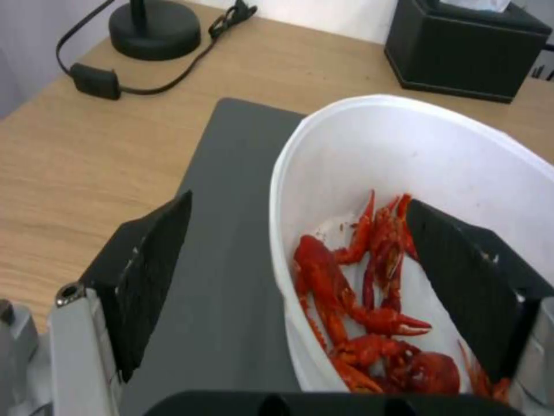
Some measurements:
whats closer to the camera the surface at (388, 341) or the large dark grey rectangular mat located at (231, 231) The surface at (388, 341), it seems.
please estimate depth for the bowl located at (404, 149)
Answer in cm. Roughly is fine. Somewhere near 25 cm.
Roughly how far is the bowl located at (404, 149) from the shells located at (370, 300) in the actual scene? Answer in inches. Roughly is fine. Approximately 4 in.
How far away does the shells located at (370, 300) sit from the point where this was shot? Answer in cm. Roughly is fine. 22 cm or so.
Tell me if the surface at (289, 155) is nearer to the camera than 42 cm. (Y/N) Y
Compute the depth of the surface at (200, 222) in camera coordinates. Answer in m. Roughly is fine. 0.27 m.
